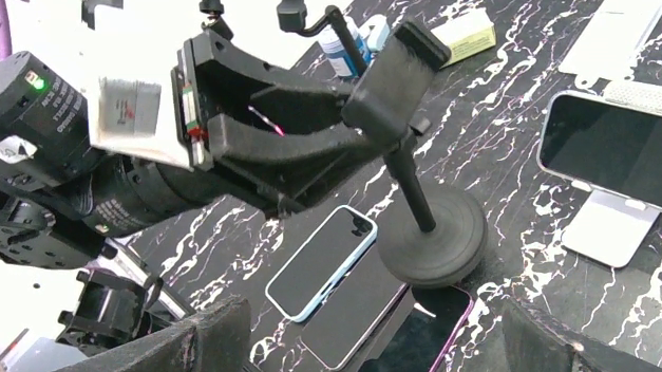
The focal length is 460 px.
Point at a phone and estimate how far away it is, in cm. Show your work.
Pixel: (302, 283)
Edge pixels: (279, 310), (361, 214)
Apparent size = sqrt((361 - 279)^2 + (310 - 214)^2) = 126 px
Real size: about 15.1 cm
Distance = focal length * real size / apparent size = 460 * 15.1 / 126 = 55.1 cm
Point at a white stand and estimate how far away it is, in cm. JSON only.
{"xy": [609, 226], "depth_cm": 44.3}
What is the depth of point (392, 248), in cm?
46.6
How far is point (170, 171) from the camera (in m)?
0.277
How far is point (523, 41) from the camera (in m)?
0.642
